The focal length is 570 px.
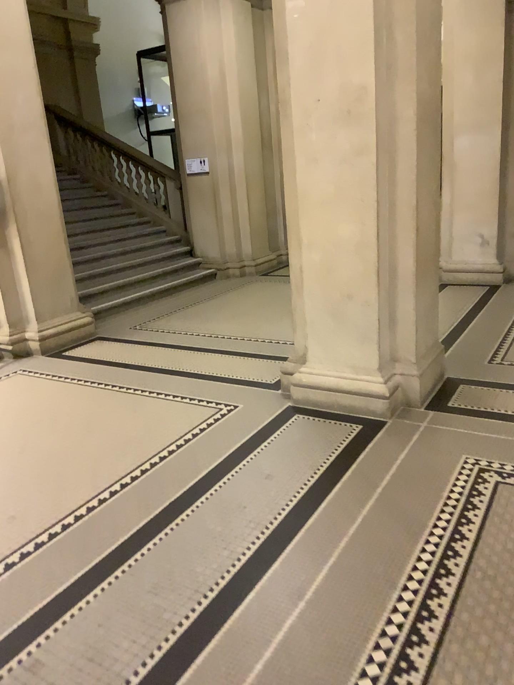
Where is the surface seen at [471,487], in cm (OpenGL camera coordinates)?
(106, -75, -280)

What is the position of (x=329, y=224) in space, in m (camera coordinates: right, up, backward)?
(0.46, 0.69, -3.54)

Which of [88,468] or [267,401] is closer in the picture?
[88,468]

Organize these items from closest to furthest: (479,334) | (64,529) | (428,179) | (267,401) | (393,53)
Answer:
(64,529) < (393,53) < (428,179) < (267,401) < (479,334)

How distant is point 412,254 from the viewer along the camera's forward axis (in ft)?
12.0

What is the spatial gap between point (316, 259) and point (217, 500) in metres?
1.65

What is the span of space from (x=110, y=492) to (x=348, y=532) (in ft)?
4.24

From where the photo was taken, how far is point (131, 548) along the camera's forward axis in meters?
2.56

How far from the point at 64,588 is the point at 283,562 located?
0.91 m

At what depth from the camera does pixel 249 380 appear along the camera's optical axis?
4.53m

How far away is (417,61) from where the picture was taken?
3242 millimetres

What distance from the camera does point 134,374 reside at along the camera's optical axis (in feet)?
15.7

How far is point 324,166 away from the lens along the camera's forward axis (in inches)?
136

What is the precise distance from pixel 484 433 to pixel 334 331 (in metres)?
1.10

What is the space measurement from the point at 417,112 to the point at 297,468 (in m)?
2.18

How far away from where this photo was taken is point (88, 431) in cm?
381

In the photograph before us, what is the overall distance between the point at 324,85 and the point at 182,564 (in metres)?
2.70

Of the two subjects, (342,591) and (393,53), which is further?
(393,53)

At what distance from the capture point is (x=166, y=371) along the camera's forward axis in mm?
4805

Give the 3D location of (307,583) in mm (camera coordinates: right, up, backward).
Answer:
(206, -982, -2244)

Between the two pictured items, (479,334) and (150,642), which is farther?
(479,334)

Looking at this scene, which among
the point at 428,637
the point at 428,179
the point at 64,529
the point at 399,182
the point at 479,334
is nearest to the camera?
the point at 428,637

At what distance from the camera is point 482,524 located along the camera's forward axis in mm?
2512
